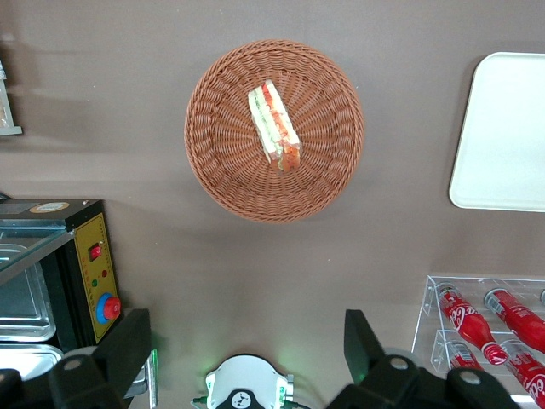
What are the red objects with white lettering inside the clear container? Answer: They are red bottles with white lettering.
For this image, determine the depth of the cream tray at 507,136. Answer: 57.4 centimetres
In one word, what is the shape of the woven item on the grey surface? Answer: Round
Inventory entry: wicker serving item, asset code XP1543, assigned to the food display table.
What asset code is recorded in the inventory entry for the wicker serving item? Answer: The recorded asset code is XP1543.
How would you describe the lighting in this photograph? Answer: Bright, with soft shadows
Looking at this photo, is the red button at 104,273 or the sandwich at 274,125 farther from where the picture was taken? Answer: the red button
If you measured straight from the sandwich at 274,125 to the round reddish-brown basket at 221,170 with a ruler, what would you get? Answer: 15.6 centimetres
